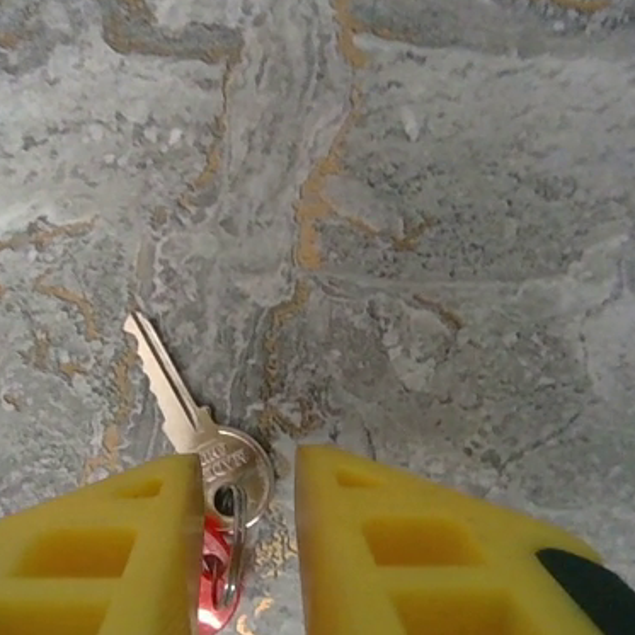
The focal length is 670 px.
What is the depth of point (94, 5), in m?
0.115
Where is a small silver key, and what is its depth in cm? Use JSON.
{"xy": [234, 460], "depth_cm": 11.0}
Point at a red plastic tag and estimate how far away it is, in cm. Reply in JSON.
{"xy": [211, 608], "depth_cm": 10.9}
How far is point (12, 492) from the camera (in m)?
0.123
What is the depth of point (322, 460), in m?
0.085
